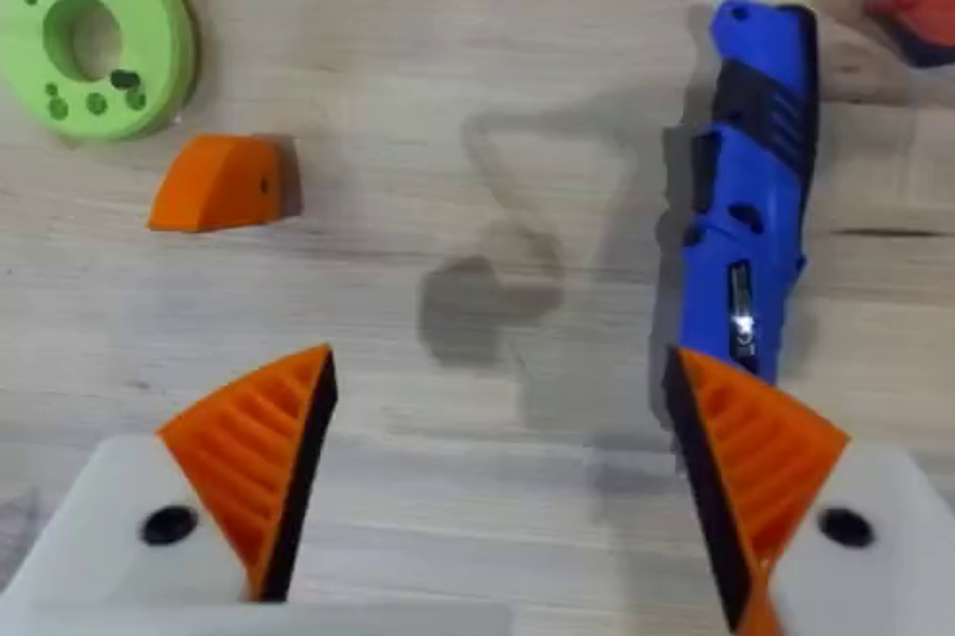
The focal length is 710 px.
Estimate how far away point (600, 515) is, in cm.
38.1
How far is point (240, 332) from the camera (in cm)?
36.9
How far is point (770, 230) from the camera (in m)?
0.304
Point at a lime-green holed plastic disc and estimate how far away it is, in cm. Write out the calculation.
Pixel: (89, 108)
Edge pixels: (0, 70), (193, 70)
Size in the image = 193 − 0 = 193 px
Physical size ≈ 8.8 cm
Depth = focal length × physical size ÷ size in the image = 710 × 8.8 ÷ 193 = 32.4 cm
